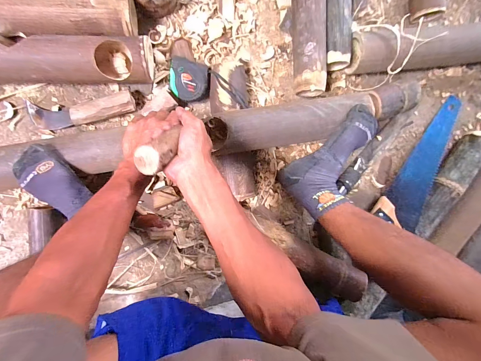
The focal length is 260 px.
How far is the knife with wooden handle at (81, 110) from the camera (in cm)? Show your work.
Edge pixels: (30, 117), (135, 106)
True size ≈ 21.5 cm
Size in the image = √((135 − 30)² + (117 − 106)²) = 106 px
Depth = focal length × true size ÷ size in the image = 260 × 21.5 ÷ 106 = 52.7 cm
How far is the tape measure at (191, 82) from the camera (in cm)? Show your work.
Edge pixels: (186, 58), (186, 103)
True size ≈ 9.5 cm
Size in the image = 103 − 58 = 45 px
Depth = focal length × true size ÷ size in the image = 260 × 9.5 ÷ 45 = 54.9 cm
